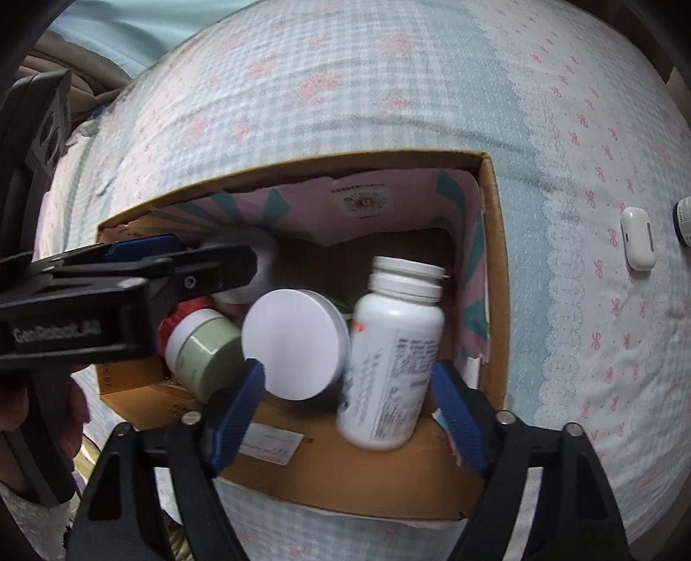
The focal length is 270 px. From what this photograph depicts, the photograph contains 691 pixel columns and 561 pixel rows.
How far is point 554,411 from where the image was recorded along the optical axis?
0.493ft

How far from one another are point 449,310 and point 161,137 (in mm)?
449

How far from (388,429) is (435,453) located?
34 mm

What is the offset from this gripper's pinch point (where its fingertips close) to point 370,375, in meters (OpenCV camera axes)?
(0.013, 0.006, 0.008)

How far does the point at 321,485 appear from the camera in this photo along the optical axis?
11.3 centimetres

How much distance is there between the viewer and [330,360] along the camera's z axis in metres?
0.142

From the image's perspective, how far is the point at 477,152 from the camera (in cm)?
8.4

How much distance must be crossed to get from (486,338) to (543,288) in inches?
4.77

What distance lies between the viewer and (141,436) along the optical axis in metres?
0.061

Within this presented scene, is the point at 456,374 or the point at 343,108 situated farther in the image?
the point at 343,108

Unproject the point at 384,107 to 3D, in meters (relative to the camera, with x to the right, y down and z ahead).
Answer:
(0.034, -0.166, 0.187)

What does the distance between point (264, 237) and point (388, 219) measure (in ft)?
0.294

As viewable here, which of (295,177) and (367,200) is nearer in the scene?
(295,177)

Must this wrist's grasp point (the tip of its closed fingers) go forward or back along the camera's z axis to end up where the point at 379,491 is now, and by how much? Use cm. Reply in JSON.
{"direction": "back", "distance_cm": 2.2}

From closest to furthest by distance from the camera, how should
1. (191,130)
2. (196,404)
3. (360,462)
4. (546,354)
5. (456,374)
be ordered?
(456,374)
(360,462)
(546,354)
(196,404)
(191,130)

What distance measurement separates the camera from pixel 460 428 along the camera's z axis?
0.257ft

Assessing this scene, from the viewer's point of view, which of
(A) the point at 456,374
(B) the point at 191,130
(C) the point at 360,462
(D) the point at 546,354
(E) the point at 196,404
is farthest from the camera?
(B) the point at 191,130

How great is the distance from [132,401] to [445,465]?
261 mm

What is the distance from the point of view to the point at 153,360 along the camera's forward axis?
23.1cm

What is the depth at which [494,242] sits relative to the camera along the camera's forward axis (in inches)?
3.34

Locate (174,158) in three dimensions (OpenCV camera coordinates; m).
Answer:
(-0.225, -0.182, 0.261)

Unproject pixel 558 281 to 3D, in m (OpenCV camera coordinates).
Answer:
(0.166, -0.011, 0.155)

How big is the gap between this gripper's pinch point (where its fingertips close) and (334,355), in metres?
0.015

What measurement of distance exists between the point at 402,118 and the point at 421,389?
20.8 centimetres

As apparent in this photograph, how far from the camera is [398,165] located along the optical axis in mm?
100

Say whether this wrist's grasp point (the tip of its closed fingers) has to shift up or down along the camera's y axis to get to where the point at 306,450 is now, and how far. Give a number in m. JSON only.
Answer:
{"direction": "down", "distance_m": 0.059}
